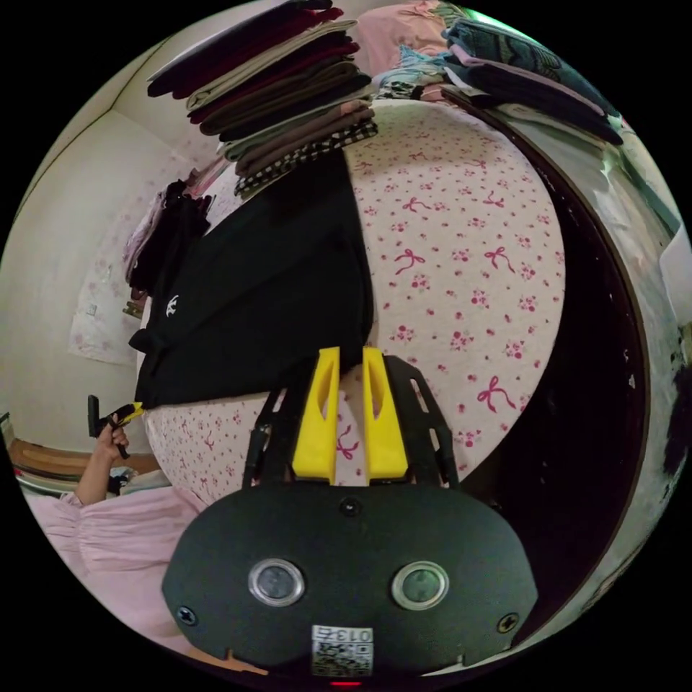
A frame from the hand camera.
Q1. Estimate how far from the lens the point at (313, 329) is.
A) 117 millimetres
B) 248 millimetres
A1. B

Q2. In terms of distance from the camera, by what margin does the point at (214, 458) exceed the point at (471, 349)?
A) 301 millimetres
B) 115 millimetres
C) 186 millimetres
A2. B

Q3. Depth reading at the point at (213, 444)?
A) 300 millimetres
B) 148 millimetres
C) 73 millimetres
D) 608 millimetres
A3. A

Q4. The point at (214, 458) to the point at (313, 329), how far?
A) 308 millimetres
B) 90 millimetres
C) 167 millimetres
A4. A

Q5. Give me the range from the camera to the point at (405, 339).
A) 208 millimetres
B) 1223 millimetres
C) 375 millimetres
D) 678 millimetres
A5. A

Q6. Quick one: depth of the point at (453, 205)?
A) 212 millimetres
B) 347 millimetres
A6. A

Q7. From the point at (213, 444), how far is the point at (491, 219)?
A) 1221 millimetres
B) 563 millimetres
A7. B

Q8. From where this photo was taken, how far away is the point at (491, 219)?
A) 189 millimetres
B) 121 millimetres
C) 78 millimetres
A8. A

